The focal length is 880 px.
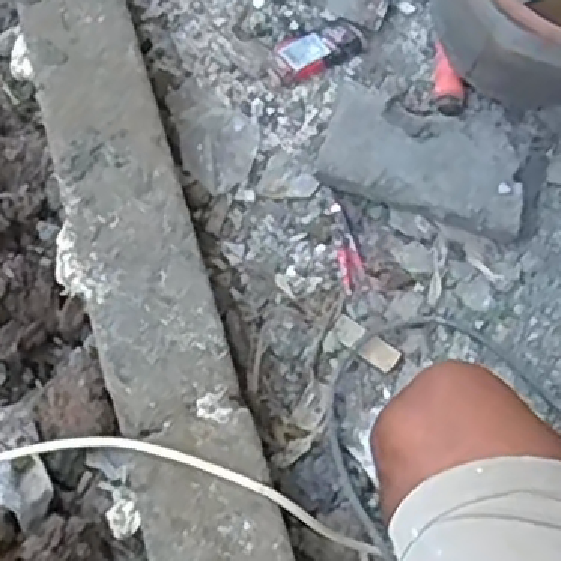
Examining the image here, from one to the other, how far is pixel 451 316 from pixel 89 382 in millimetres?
334

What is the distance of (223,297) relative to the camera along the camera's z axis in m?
0.803

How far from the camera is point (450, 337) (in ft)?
2.664

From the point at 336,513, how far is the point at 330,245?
0.247 meters

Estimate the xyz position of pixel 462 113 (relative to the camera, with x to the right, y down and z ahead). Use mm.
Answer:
(186, -172, 890)

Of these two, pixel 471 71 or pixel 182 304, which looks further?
pixel 471 71

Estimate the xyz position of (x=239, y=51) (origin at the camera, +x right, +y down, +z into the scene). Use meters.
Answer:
(-0.042, -0.238, 0.895)

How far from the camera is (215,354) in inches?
27.22

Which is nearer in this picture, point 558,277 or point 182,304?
point 182,304

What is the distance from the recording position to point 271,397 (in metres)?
0.778

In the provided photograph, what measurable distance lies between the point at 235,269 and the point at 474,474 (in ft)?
1.151

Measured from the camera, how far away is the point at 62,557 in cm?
73.6

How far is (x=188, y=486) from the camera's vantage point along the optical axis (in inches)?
25.92

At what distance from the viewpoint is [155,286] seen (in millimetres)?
710

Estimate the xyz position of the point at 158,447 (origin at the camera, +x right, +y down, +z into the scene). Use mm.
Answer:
(-91, 123, 664)

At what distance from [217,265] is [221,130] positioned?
150 millimetres

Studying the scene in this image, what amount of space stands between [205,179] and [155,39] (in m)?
0.159

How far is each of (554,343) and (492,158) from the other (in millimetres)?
179

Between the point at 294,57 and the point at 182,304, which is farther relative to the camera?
the point at 294,57

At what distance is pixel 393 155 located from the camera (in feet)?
2.700

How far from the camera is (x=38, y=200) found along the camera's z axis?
85.1 cm
